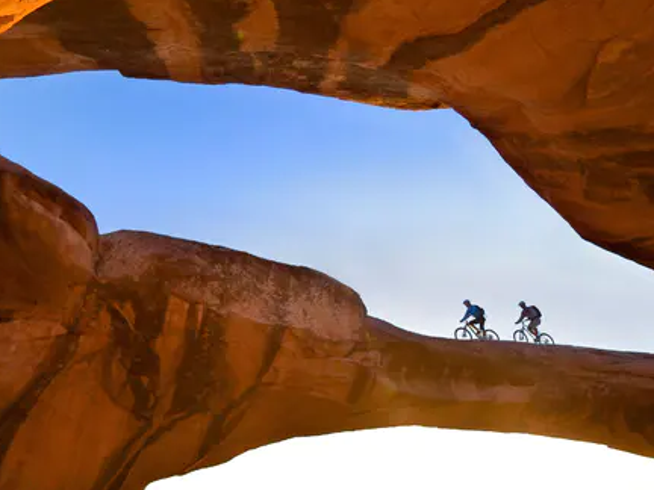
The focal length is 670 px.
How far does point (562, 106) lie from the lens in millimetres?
5341

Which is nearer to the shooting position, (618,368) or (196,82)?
(196,82)

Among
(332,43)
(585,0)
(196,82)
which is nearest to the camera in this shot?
(585,0)

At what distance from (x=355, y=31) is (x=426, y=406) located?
5.13 meters

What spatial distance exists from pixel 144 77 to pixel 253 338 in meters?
3.18

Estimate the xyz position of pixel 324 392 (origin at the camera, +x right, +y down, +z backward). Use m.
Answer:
(-0.04, 1.79, -8.20)

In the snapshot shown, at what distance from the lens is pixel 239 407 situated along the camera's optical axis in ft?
26.4

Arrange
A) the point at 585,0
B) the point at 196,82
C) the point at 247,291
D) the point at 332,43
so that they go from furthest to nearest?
the point at 247,291
the point at 196,82
the point at 332,43
the point at 585,0

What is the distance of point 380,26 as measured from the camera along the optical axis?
496 cm

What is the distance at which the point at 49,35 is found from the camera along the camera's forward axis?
5.35m

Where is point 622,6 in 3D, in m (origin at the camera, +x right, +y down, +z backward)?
(1.83, -1.48, -4.18)

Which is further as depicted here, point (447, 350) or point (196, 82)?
point (447, 350)

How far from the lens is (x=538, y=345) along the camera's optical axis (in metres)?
9.16

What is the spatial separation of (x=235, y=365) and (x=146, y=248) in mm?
1697

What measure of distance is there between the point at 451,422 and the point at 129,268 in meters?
4.51

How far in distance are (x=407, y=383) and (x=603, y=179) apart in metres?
3.61

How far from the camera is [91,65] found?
596cm

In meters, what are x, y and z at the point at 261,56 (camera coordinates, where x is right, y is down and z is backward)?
(-0.57, -1.62, -5.69)

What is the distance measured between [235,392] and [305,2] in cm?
475

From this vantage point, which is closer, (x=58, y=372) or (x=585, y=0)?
(x=585, y=0)

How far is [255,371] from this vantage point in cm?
789

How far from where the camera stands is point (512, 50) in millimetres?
4795

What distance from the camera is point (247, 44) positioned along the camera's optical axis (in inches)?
213
